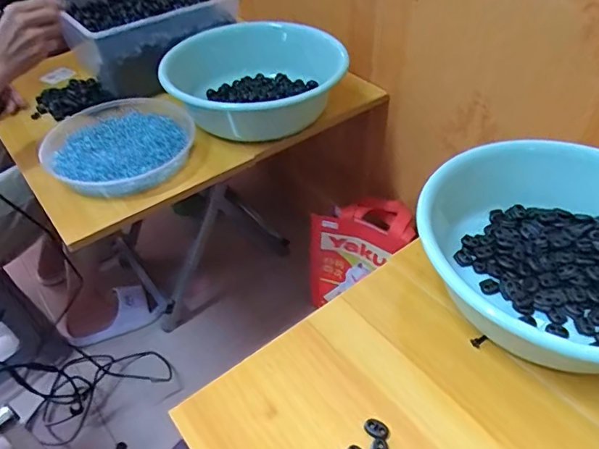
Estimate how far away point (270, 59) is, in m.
0.759
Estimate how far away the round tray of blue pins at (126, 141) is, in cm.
78.4
